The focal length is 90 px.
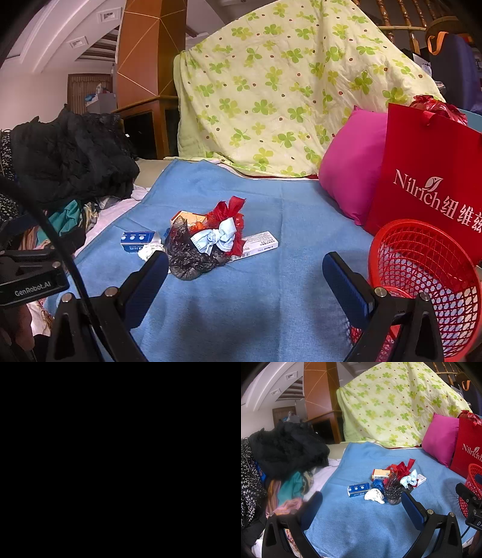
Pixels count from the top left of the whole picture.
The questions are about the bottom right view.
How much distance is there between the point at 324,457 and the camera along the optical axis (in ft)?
2.30

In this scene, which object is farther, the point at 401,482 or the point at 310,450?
the point at 310,450

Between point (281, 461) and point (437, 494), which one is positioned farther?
point (281, 461)

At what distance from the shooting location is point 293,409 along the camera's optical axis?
295.6cm

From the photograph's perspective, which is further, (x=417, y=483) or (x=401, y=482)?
(x=417, y=483)

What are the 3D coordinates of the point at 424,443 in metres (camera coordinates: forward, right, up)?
(0.629, 0.529, 0.182)

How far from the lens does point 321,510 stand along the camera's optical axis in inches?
12.64

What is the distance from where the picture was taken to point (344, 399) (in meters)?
0.88

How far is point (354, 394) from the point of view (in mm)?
867

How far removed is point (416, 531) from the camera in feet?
0.61

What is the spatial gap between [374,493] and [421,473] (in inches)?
11.13

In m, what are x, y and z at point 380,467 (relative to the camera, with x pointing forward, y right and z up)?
(0.544, 0.115, -0.012)

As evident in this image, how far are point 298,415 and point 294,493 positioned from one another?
15.802 feet

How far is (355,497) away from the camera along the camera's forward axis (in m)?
0.37

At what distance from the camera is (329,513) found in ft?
1.00

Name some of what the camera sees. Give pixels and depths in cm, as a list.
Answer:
- red plastic bag (402, 468): 36.0 cm
- white crumpled tissue (374, 495): 31.6 cm
- blue blanket (361, 528): 24.5 cm
- dark plastic bag (393, 492): 29.4 cm
- orange box (380, 474): 40.9 cm
- blue box (358, 489): 34.0 cm

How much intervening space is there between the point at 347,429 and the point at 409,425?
2.450 feet

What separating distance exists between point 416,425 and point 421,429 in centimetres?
7.0
